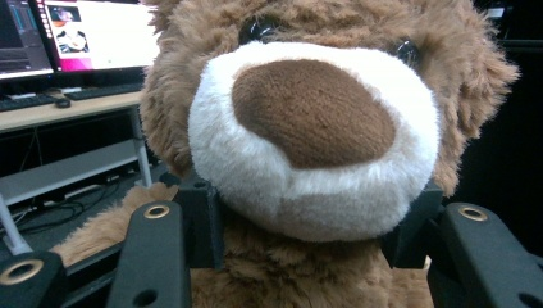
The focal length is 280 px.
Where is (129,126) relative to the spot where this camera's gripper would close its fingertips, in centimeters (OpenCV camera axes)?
(-95.4, -19.4, 173.4)

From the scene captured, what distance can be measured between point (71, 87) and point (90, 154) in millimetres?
397

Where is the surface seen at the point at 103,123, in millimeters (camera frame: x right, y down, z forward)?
(-1047, -190, 1718)

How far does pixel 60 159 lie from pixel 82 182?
1.456 ft

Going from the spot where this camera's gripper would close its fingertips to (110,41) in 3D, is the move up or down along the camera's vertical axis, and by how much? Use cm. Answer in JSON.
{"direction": "up", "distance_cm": 62.5}

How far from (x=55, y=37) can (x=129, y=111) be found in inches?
20.10

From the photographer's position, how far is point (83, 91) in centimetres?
142.2

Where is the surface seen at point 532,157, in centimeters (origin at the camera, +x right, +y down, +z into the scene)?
(101.2, 1.1, 107.2)

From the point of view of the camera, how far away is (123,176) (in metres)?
2.164

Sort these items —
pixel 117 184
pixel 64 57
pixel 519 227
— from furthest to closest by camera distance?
pixel 117 184
pixel 64 57
pixel 519 227

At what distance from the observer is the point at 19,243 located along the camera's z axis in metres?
1.426

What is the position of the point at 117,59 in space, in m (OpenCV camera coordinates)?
(-0.875, -0.536, 1.565)

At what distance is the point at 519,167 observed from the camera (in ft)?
3.667

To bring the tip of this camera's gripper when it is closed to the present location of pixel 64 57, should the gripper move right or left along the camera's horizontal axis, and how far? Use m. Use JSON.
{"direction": "left", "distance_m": 1.055}

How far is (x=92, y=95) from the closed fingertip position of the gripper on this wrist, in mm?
1586

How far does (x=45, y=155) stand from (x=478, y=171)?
2.214 metres

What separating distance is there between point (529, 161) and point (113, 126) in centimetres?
214.4

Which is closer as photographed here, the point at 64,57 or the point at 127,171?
the point at 64,57

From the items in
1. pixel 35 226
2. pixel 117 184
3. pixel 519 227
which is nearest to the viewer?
pixel 519 227

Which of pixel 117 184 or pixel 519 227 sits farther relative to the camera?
pixel 117 184

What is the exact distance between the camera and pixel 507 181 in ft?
3.833

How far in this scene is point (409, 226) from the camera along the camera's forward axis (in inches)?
3.04

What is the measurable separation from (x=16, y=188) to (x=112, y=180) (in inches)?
27.28

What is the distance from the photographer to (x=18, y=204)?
1676 mm

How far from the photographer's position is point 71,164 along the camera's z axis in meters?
1.591

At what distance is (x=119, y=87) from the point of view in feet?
5.002

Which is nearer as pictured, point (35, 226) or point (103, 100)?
point (103, 100)
